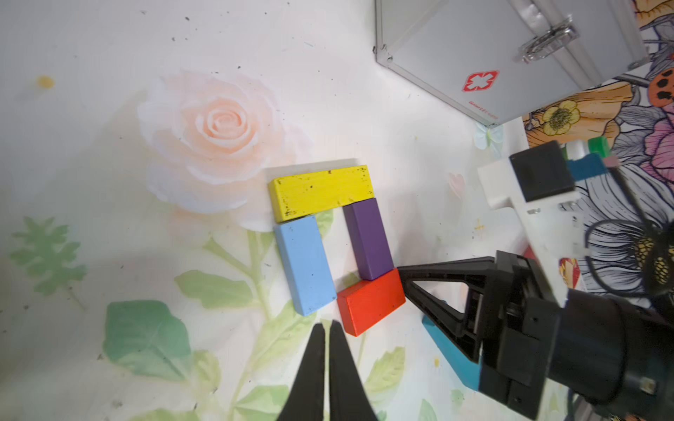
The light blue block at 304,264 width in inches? around 1.2in
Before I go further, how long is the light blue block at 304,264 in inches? around 2.4in
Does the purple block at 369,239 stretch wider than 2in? nope
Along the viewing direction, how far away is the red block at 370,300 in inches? around 7.5in
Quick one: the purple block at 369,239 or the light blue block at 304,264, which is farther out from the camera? the purple block
